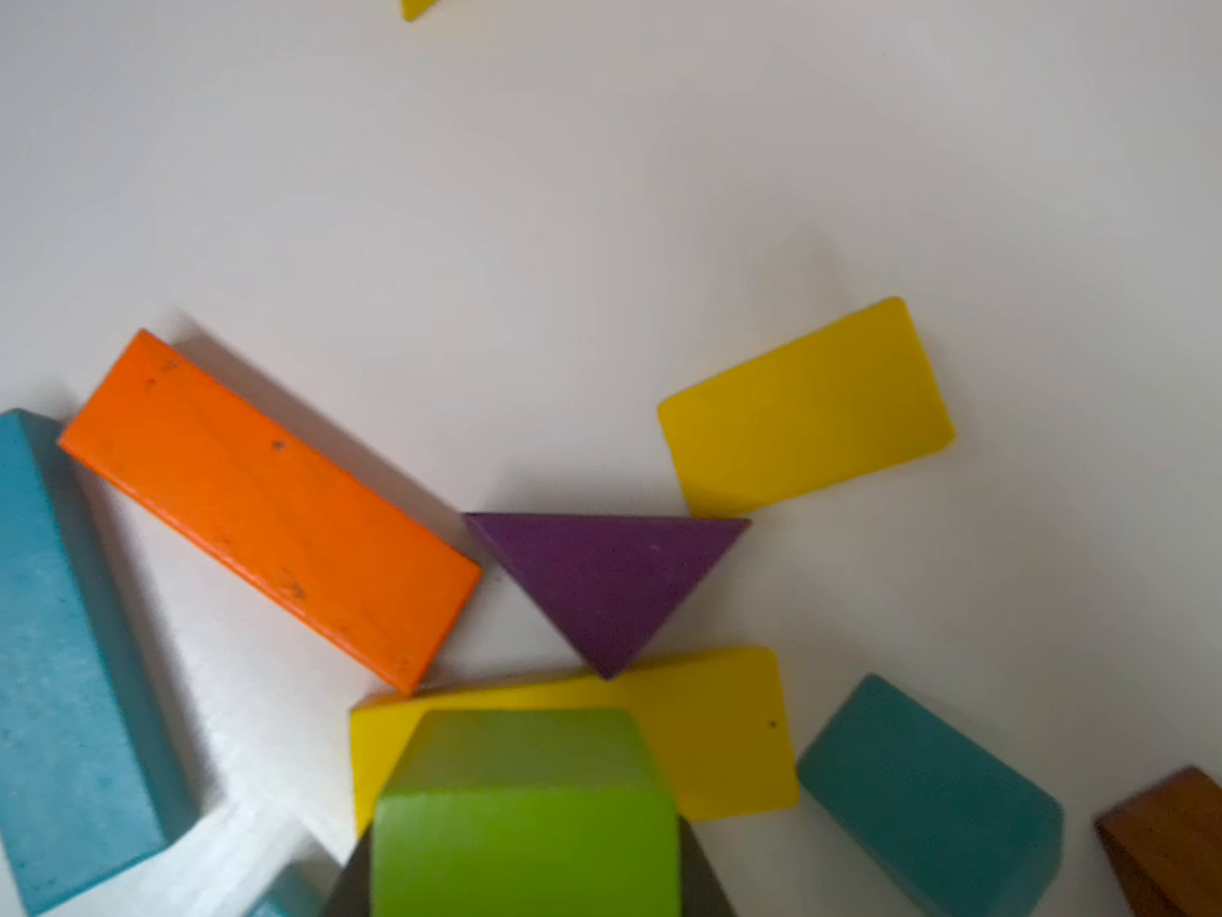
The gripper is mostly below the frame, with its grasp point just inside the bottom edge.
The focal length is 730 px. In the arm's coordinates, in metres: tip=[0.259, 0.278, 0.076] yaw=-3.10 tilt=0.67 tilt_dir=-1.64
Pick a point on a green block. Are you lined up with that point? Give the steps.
Green block: pixel (523, 893)
Going straight down, the gripper lands at: (518, 865)
Gap right in the image ≈ -0.002 m
Gap up in the image ≈ 0.004 m
Image right, in the arm's axes = (cos(yaw), sin(yaw)) = (cos(-3.10), sin(-3.10)) = (-0.999, -0.042)
Image up, in the arm's axes = (-sin(yaw), cos(yaw)) = (0.042, -0.999)
Move = gap right × image right + gap up × image up = -0.002 × (-0.999, -0.042) + 0.004 × (0.042, -0.999) = (0.002, -0.004) m
New position = tip + move = (0.259, 0.278) + (0.002, -0.004) = (0.261, 0.274) m
Distance to move = √(0.002² + (-0.004)²) = 0.004 m
Lined up (within 0.02 m)? 0.004 < 0.02, so yes
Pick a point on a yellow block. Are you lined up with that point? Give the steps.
Yellow block: pixel (709, 734)
Going straight down, the gripper lands at: (518, 865)
Gap right in the image ≈ 0.045 m
Gap up in the image ≈ 0.007 m
Image right, in the arm's axes = (cos(yaw), sin(yaw)) = (cos(-3.10), sin(-3.10)) = (-0.999, -0.042)
Image up, in the arm's axes = (-sin(yaw), cos(yaw)) = (0.042, -0.999)
Move = gap right × image right + gap up × image up = 0.045 × (-0.999, -0.042) + 0.007 × (0.042, -0.999) = (-0.045, -0.009) m
New position = tip + move = (0.259, 0.278) + (-0.045, -0.009) = (0.214, 0.269) m
Distance to move = √((-0.045)² + (-0.009)²) = 0.046 m
Lined up (within 0.02 m)? 0.046 ≥ 0.02, so no
